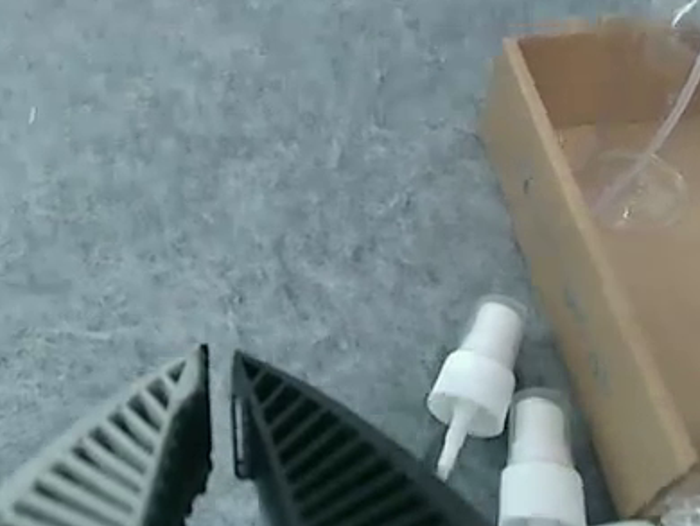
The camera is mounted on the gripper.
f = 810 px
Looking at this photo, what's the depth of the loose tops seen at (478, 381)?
237 millimeters

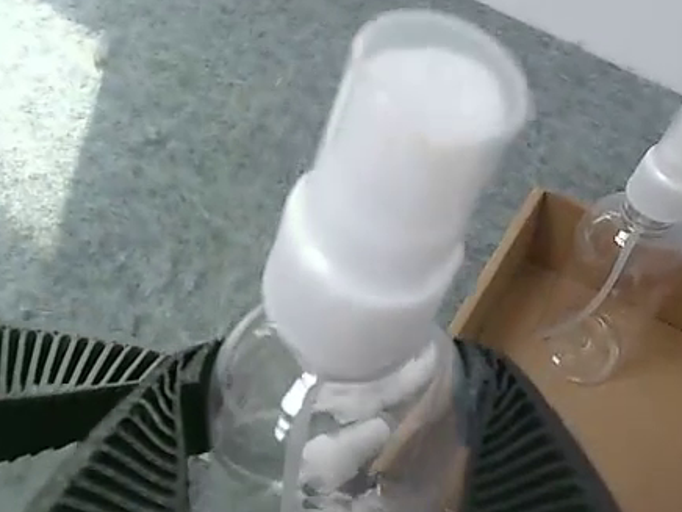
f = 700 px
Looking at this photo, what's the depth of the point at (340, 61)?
437 millimeters

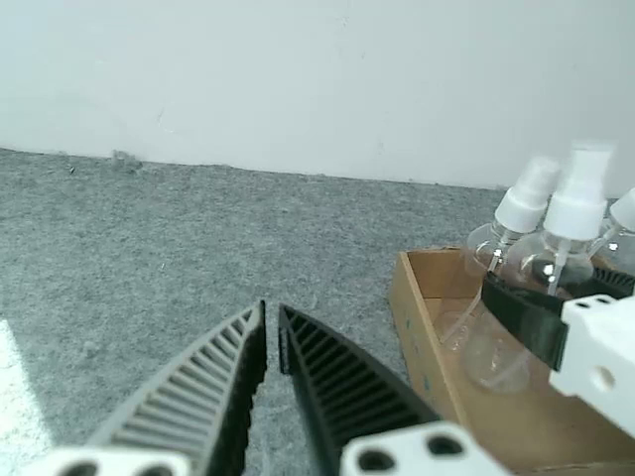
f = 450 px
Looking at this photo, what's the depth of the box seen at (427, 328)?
263 millimeters

